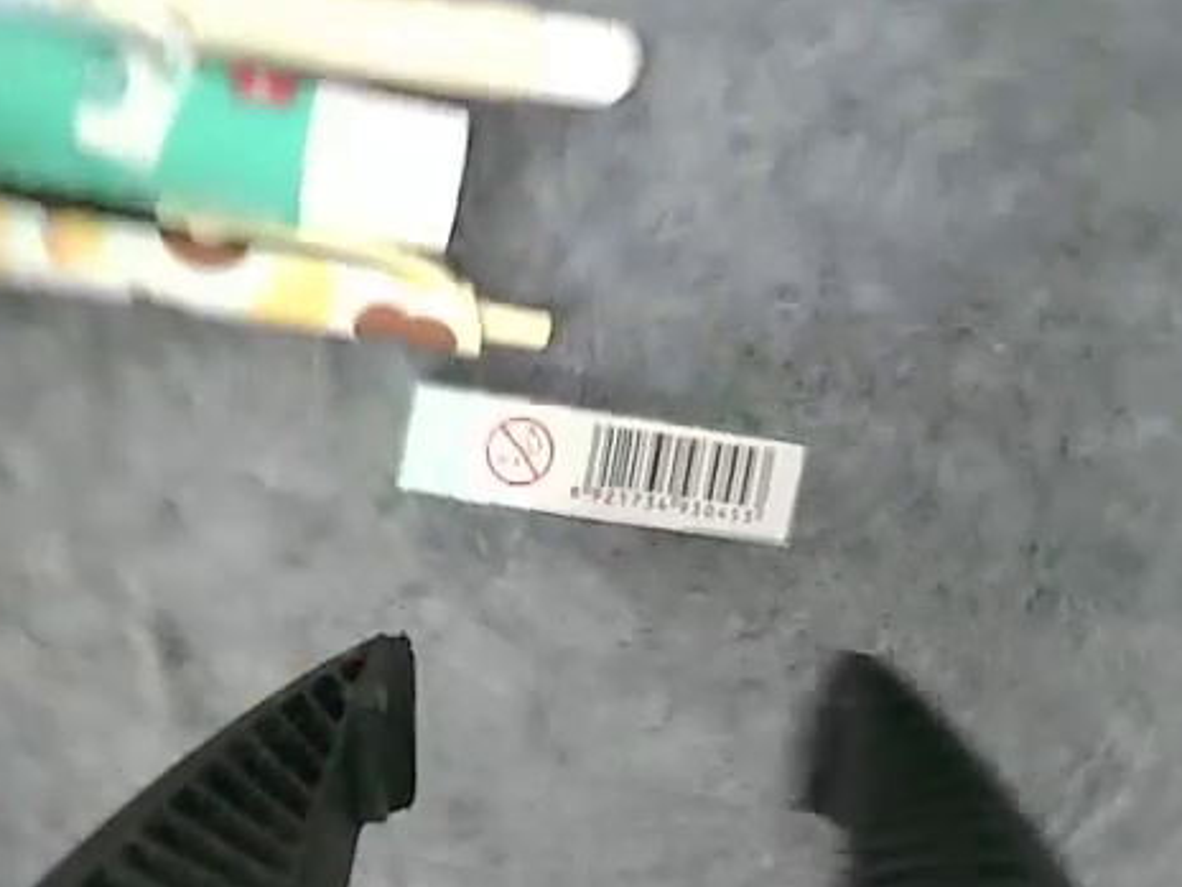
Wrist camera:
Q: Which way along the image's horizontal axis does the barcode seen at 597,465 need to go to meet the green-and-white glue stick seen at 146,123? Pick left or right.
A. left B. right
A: A
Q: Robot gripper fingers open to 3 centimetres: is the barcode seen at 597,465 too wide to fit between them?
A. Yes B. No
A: B
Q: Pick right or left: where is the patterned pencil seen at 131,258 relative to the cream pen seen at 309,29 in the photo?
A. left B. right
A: A
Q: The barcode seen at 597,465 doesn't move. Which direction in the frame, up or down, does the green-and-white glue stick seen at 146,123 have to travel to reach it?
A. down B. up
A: A
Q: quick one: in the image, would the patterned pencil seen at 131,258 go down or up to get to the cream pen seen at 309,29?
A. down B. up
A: B
